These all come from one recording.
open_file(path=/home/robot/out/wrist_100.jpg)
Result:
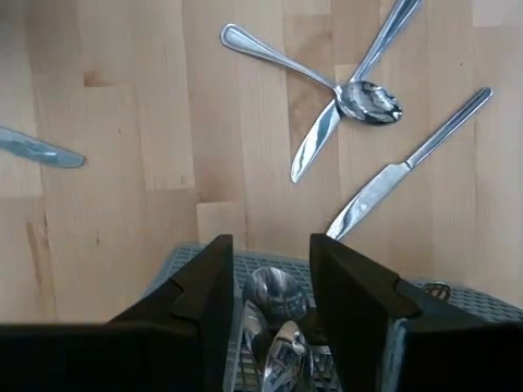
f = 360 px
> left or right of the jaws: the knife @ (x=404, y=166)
Right.
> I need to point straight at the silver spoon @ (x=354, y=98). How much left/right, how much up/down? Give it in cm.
Right by 9.5 cm, up by 2.4 cm.
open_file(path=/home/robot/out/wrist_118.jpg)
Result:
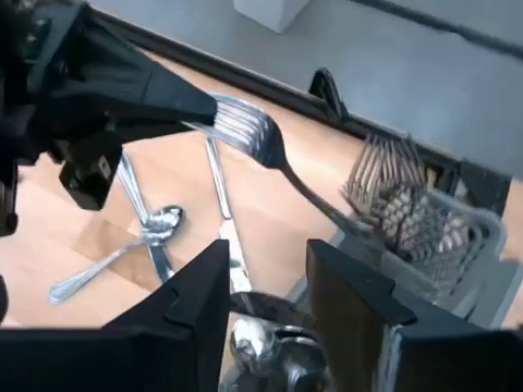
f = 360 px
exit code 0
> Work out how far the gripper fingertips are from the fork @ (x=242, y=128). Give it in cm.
8.6 cm.
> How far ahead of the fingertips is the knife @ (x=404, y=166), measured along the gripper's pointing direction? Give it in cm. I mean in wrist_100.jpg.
23.7 cm.
